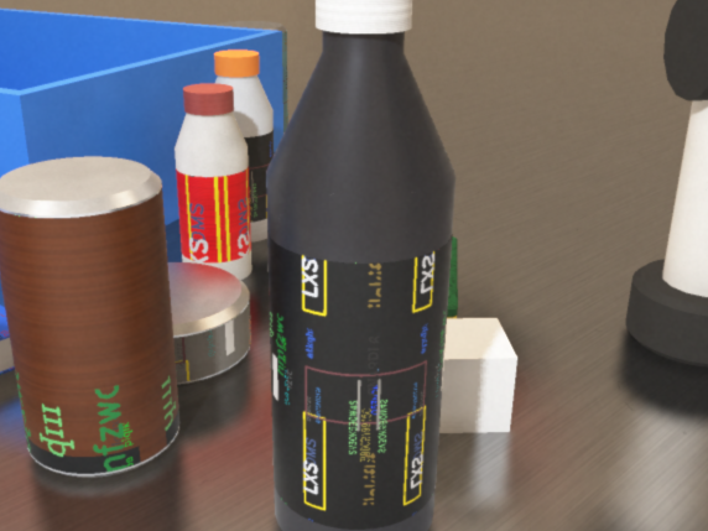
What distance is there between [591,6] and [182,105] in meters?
1.626

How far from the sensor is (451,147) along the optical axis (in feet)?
2.725

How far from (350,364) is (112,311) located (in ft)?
0.338

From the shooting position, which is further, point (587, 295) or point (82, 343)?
point (587, 295)

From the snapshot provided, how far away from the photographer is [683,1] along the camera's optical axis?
0.410 meters

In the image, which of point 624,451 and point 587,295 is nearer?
point 624,451

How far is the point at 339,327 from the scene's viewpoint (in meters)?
0.270

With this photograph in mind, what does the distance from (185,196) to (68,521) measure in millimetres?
233

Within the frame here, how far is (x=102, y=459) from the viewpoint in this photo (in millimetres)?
342

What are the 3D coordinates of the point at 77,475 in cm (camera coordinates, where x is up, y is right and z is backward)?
(-8.7, -11.4, -34.5)

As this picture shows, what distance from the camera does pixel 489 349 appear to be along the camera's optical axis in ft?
1.237

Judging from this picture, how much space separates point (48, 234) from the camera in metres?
0.302

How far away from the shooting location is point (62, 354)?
1.054ft

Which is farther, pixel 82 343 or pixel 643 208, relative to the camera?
pixel 643 208

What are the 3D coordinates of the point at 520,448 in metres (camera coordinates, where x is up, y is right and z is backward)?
(-0.081, 0.074, -0.374)

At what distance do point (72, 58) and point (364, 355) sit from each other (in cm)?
65.7

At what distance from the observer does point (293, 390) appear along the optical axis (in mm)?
289
